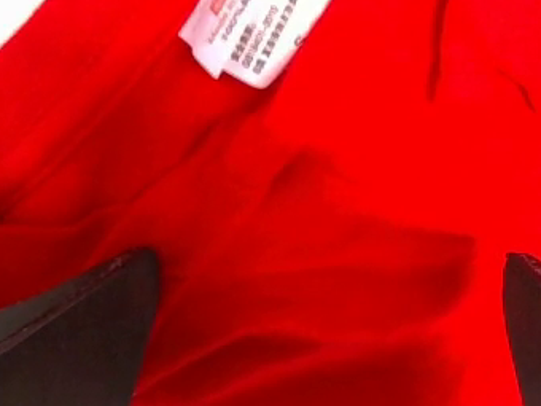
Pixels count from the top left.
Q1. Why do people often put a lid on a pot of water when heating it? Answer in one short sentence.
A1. A lid keeps the heat in, so the water boils faster.

Q2. Along the gripper's pointing direction, how far is the fingertip plane from the white label near [256, 7]? Use a full sentence.
A2. Ignoring sideways offset, the white label near [256, 7] is ahead of the fingertips along the tool axis by 34 millimetres.

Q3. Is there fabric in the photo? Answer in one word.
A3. Yes

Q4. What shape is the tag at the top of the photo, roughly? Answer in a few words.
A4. Roughly rectangular

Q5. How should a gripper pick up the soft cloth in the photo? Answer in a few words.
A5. Pinch a raised fold gently

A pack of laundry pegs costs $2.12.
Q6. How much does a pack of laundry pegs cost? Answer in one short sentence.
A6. A pack of laundry pegs costs $2.12.

